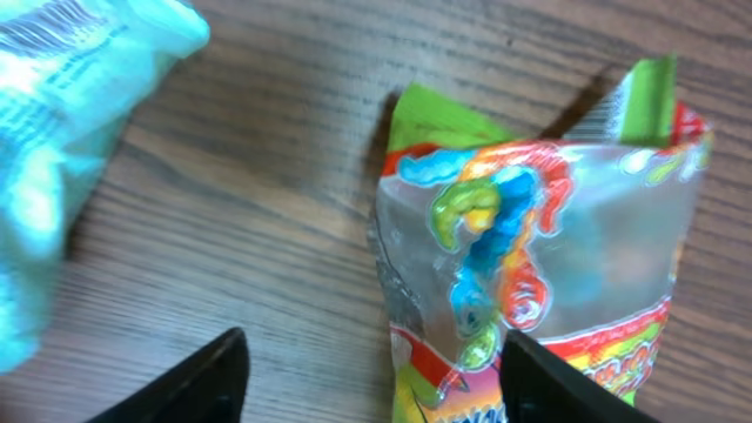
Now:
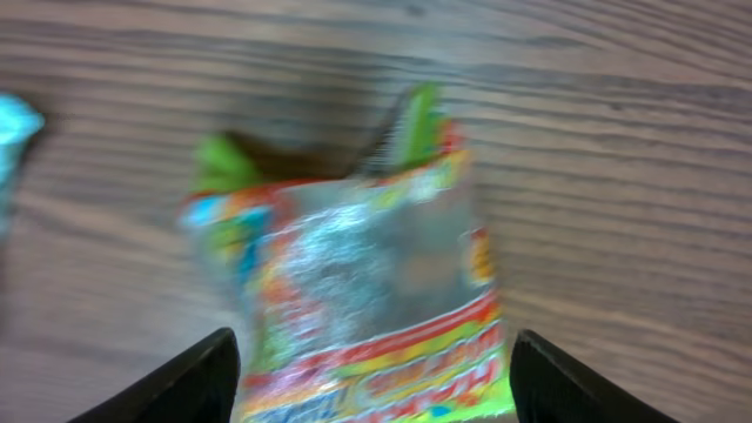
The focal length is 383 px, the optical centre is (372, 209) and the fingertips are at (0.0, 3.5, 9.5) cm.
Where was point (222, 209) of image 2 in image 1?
[460, 167]
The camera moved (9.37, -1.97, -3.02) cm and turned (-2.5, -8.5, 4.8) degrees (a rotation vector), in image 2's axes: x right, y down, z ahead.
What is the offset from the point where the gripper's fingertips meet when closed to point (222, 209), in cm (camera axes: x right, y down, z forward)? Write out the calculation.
In image 1: (460, 167)
Lens distortion: small
With the camera's turn undone = (460, 167) rotated by (2.5, 8.5, -4.8) degrees = (518, 138)
Disparity in x = 518 − 222 = 296 px
Pixels from centre = 518 − 372 = 146 px
Depth = (focal length × move right − pixels from centre × move ahead) / disparity = (383 × 9.37 − 146 × (-3.02)) / 296 = (3588.71 − (-440.92)) / 296 = 4029.63 / 296 = 13.6 cm
Right of the camera = (x − centre x) × depth / focal length = (222 − 372) × 13.6 / 383 = -5.3 cm
Down from the camera = (y − centre y) × depth / focal length = (209 − 209) × 13.6 / 383 = 0.0 cm
Offset = (right, down, depth) − fingertips = (-5.3, 0.0, 13.6) − (0.0, 3.5, 9.5) = (-5.3, -3.5, 4.1) cm
Between the fingers? no
